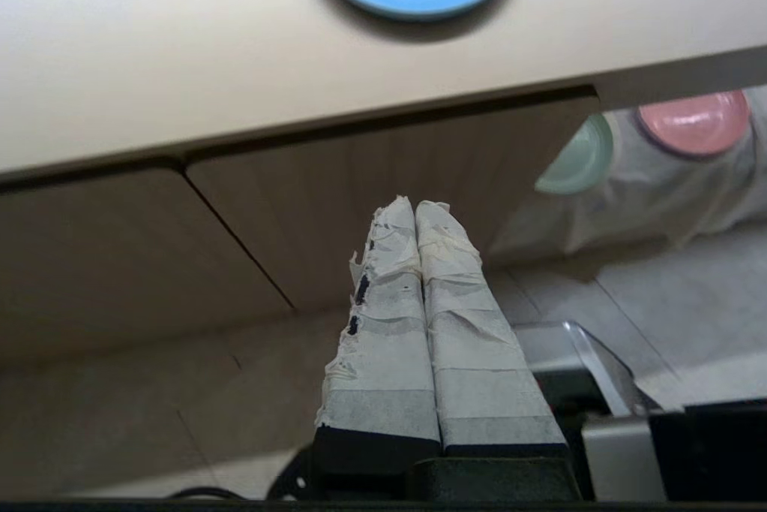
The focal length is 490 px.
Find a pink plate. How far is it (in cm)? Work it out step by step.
Pixel: (697, 126)
Opposite edges: (652, 135), (748, 119)
Span in the image = √((748 − 652)² + (135 − 119)²) = 97 px
Physical span ≈ 17.9 cm
Depth = focal length × physical span / span in the image = 490 × 17.9 / 97 = 90.4 cm
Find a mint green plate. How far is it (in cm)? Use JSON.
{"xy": [577, 171], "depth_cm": 84.1}
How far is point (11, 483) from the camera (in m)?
1.143
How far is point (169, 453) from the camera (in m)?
1.166
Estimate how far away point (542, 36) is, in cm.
42.9
